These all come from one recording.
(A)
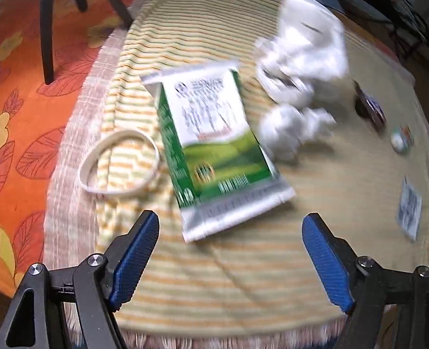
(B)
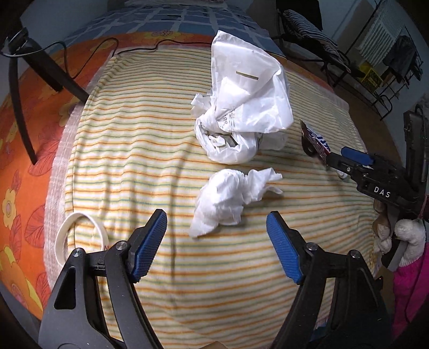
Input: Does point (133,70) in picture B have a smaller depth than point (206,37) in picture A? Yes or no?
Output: Yes
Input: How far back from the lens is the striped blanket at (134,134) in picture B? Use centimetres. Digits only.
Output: 17
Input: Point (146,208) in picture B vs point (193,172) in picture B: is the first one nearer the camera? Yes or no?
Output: Yes
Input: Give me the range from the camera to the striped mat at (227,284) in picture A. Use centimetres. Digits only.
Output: 17
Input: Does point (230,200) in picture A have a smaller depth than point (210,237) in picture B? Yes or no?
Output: No
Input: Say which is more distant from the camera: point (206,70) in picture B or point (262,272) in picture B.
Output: point (206,70) in picture B
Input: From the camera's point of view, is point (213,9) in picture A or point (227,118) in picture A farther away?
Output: point (213,9) in picture A
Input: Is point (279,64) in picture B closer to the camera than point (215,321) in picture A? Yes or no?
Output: Yes
